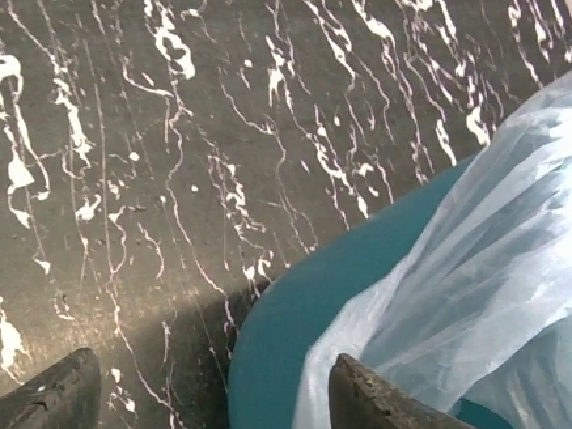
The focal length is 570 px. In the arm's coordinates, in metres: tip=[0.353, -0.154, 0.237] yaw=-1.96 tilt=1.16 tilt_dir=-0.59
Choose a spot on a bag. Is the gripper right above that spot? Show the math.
Bag: pixel (567, 240)
Where the gripper would land: (63, 404)
Gap right in the image ≈ 0.066 m
Gap up in the image ≈ 0.026 m
Image right, in the arm's axes = (cos(yaw), sin(yaw)) = (cos(-1.96), sin(-1.96)) = (-0.379, -0.925)
Image up, in the arm's axes = (-sin(yaw), cos(yaw)) = (0.925, -0.379)
Move = gap right * image right + gap up * image up = 0.066 * (-0.379, -0.925) + 0.026 * (0.925, -0.379) = (-0.001, -0.071) m
Target = tip + move = (0.353, -0.154) + (-0.001, -0.071) = (0.352, -0.225) m
Length of the move = sqrt((-0.001)^2 + (-0.071)^2) = 0.071 m
Lined up (within 0.02 m)? 0.071 >= 0.02, so no
